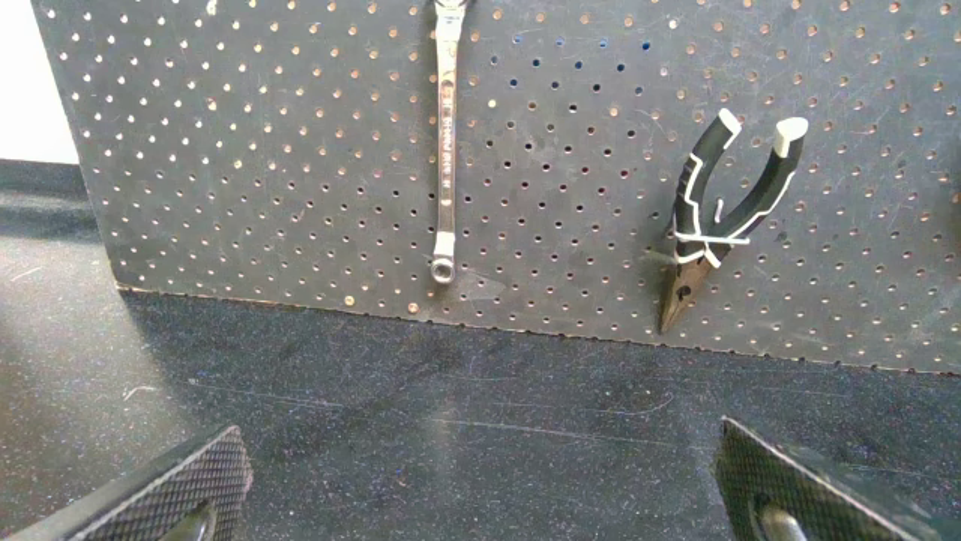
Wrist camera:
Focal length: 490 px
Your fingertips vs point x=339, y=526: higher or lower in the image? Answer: Higher.
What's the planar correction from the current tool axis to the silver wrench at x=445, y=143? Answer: Left: 3.3 cm, up: 0.6 cm.
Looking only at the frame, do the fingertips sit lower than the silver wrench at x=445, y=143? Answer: Yes.
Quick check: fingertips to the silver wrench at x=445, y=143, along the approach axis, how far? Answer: 25.3 cm.
